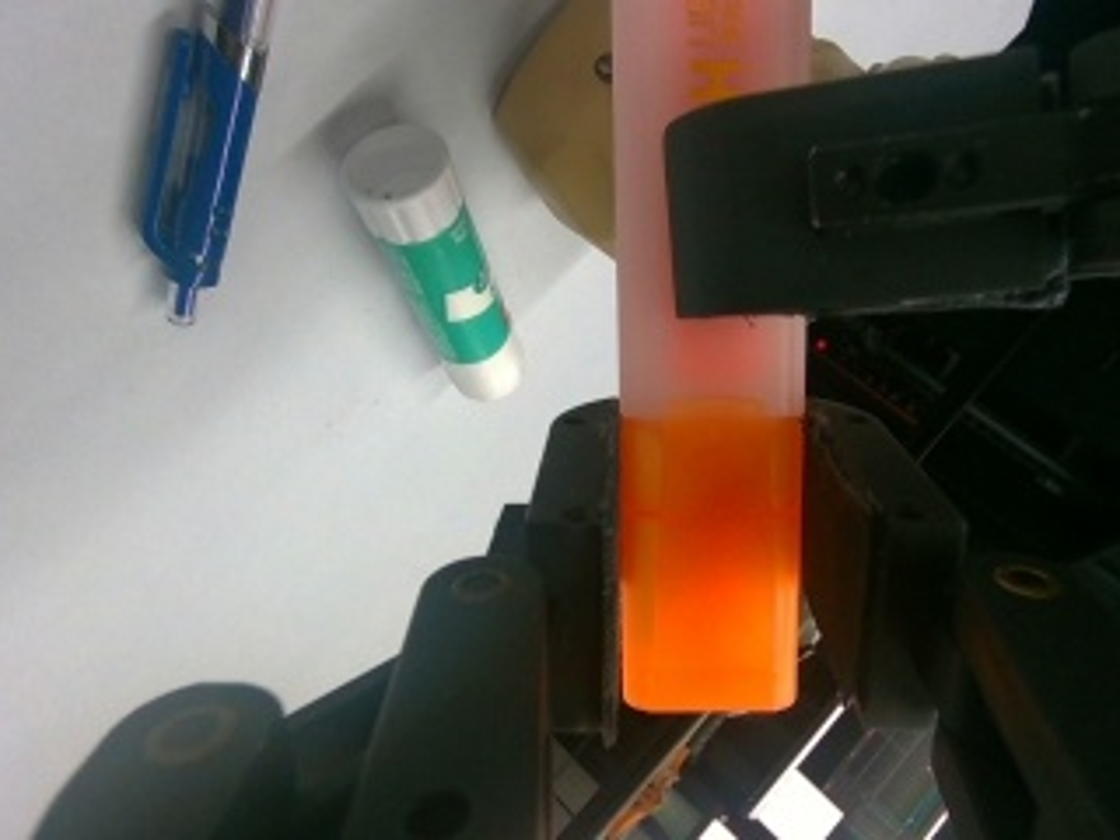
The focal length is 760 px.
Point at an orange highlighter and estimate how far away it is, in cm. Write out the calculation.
Position in the image: (705, 50)
Opposite edges: (621, 357), (803, 357)
Apparent span = 803 - 621 = 182 px
Physical span ≈ 2.0 cm
Distance from the camera = focal length · physical span / apparent span = 760 · 2.0 / 182 = 8.4 cm
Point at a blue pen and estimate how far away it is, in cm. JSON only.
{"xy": [215, 61], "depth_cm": 13.5}
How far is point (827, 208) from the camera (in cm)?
7.5
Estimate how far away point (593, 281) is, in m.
0.30
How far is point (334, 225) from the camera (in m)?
0.19
